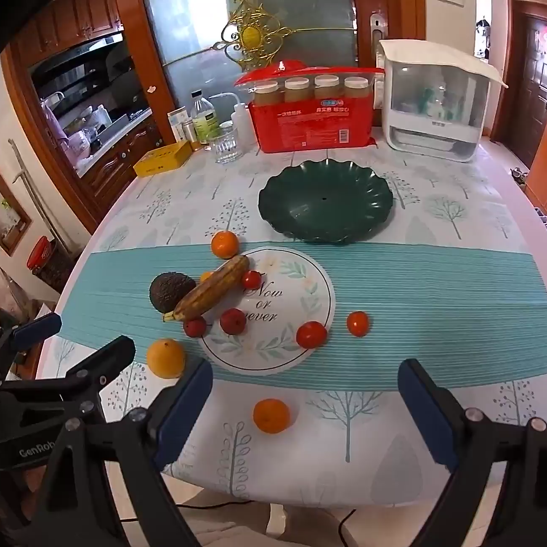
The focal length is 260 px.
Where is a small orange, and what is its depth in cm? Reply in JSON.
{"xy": [270, 415], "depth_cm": 24.5}
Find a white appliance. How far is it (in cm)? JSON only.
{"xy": [436, 88], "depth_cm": 39.6}
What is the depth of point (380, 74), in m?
0.439
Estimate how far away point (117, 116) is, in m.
1.196
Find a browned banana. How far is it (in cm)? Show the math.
Pixel: (209, 291)
Endpoints: (200, 282), (217, 303)
Size in the image = sqrt((217 - 200)^2 + (303 - 282)^2) = 27 px
Real size: about 3.5 cm
Distance from the camera = focal length * real size / size in the image = 260 * 3.5 / 27 = 33.7 cm
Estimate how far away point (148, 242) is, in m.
0.461
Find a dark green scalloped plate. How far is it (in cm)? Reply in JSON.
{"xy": [328, 200], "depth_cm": 45.4}
